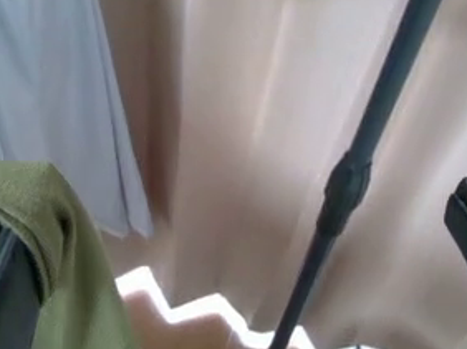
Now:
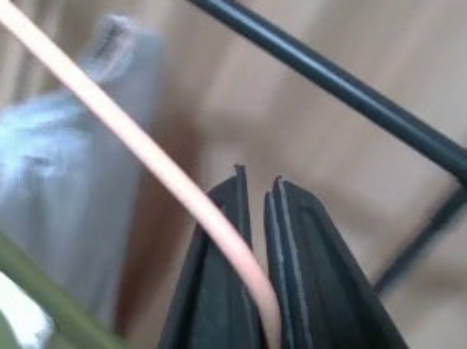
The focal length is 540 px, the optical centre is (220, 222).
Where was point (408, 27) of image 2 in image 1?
out of view
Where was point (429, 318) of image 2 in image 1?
out of view
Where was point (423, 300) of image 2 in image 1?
out of view
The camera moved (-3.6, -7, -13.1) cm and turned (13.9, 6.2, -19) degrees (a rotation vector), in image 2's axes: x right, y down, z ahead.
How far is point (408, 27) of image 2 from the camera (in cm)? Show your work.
Same point in image 1: out of view, so can't triangulate
Depth by eye ≈ 54.2 cm
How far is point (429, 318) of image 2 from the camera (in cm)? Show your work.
Same point in image 1: out of view, so can't triangulate
Depth by eye ≈ 74.3 cm
